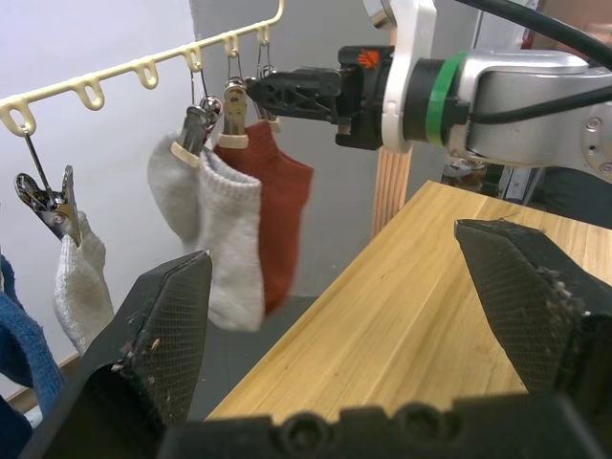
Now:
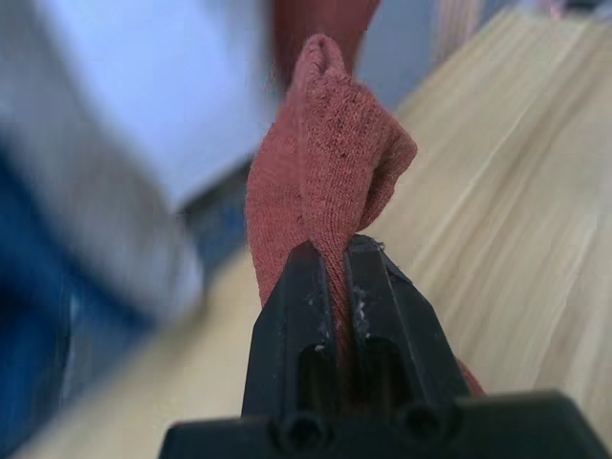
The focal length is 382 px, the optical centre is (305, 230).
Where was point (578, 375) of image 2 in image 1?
out of view
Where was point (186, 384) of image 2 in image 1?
out of view
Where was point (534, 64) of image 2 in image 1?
[450, 234]
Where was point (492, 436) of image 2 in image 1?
on the gripper
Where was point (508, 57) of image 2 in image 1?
[431, 227]
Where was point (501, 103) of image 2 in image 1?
[425, 269]
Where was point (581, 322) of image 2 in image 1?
out of view
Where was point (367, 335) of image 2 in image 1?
on the gripper
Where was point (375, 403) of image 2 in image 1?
on the gripper
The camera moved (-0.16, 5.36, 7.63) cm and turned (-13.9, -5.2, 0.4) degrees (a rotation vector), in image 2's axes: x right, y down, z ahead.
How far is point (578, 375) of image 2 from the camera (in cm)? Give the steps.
Same point in image 1: out of view, so can't triangulate
Depth by eye ≈ 19.2 cm
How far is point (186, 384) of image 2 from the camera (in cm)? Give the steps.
Same point in image 1: out of view, so can't triangulate
Depth by eye ≈ 20.2 cm
